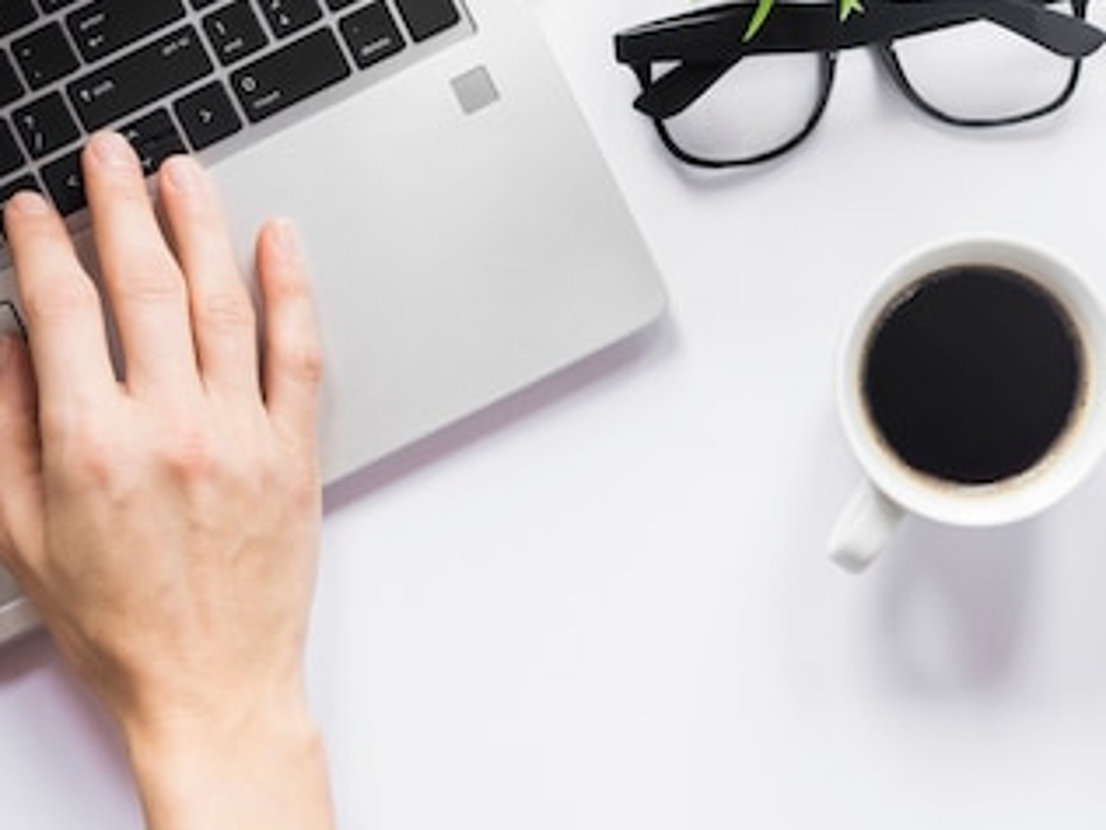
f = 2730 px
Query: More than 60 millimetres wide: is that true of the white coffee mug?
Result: yes
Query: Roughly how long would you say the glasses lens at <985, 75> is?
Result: 55 millimetres
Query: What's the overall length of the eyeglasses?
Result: 149 millimetres
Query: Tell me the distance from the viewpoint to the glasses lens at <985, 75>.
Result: 874 millimetres
